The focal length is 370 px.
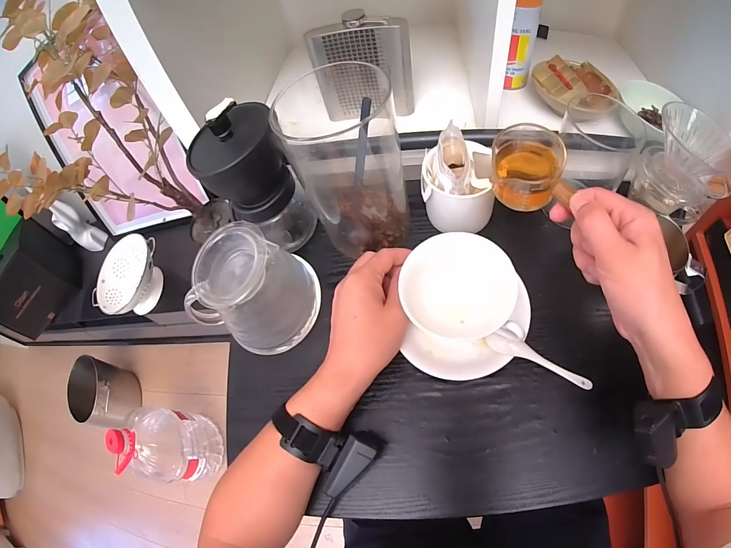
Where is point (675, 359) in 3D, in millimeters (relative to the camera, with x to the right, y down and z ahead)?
(216, 58, 186)

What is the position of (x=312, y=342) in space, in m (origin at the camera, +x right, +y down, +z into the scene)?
(-0.059, 0.073, 0.394)

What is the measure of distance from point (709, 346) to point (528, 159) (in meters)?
0.507

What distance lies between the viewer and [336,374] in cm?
31.3

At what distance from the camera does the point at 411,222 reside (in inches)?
17.09

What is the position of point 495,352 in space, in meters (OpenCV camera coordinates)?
(0.127, 0.078, 0.338)

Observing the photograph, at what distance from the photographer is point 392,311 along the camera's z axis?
32.9cm

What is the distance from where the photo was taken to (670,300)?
0.188 metres

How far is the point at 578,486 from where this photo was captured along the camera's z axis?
273mm

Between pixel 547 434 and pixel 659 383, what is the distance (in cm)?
13.2

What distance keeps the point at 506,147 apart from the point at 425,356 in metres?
0.213

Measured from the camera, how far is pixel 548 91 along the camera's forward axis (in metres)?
0.403

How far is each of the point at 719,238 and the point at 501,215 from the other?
15.21 inches

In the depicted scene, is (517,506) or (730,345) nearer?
(517,506)

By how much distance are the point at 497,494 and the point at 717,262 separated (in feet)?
1.657

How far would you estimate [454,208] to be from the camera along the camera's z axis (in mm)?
380

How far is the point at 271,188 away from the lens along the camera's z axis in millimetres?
372

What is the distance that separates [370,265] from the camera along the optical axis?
34.5 centimetres

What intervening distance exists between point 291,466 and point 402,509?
0.118 m

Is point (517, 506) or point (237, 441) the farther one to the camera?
point (237, 441)
